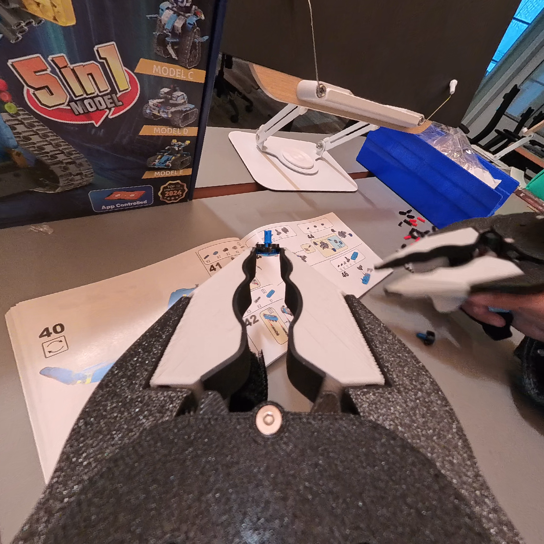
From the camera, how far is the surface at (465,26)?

11.8 inches

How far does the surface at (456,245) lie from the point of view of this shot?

9.0 inches

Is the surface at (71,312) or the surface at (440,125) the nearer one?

the surface at (71,312)

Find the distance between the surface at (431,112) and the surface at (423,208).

7.0 inches

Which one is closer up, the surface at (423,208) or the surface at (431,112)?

the surface at (431,112)

